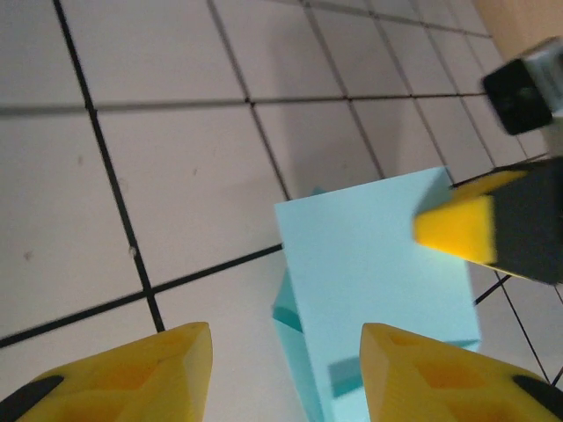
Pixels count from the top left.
Estimate the camera's range to point x=177, y=306.
[1] 171 mm
[2] 250 mm
-> 1
Is point x=448, y=241 further away from the camera than point x=487, y=68?
[1] No
[2] Yes
-> 1
Is point x=244, y=324 located more distant from the camera compared to point x=490, y=47?
[1] No
[2] Yes
-> 1
Camera-to-point x=141, y=260 range?
[1] 169 mm
[2] 93 mm
-> 1
How much distance separates the camera from point x=527, y=151?
[1] 465 mm
[2] 727 mm
-> 1
Tell me how far it is between point x=527, y=151 and point x=141, y=260.
[1] 780 mm
[2] 511 mm
-> 2
